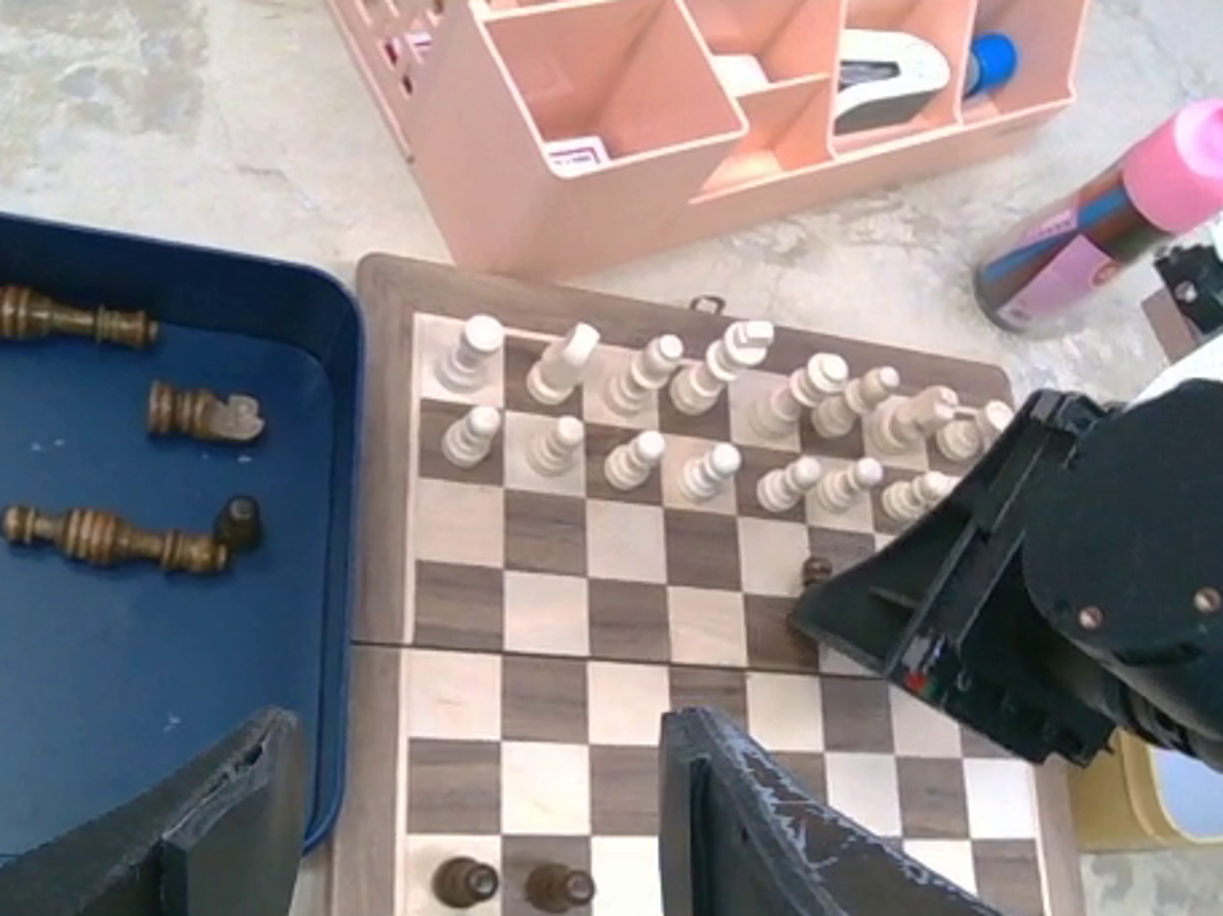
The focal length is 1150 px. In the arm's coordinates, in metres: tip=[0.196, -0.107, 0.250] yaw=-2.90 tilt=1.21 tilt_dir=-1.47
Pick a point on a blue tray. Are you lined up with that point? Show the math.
Blue tray: pixel (22, 716)
Going straight down, the gripper lands at: (268, 868)
Offset right in the image ≈ -0.077 m
Offset up in the image ≈ 0.042 m
Image right, in the arm's axes = (cos(yaw), sin(yaw)) = (cos(-2.90), sin(-2.90)) = (-0.971, -0.239)
Image up, in the arm's axes = (-sin(yaw), cos(yaw)) = (0.239, -0.971)
Move = offset right * image right + offset up * image up = -0.077 * (-0.971, -0.239) + 0.042 * (0.239, -0.971) = (0.085, -0.022) m
Goal = tip + move = (0.196, -0.107) + (0.085, -0.022) = (0.281, -0.129) m
Distance to move = sqrt(0.085^2 + (-0.022)^2) = 0.088 m
Lined up (within 0.02 m)? 0.088 >= 0.02, so no
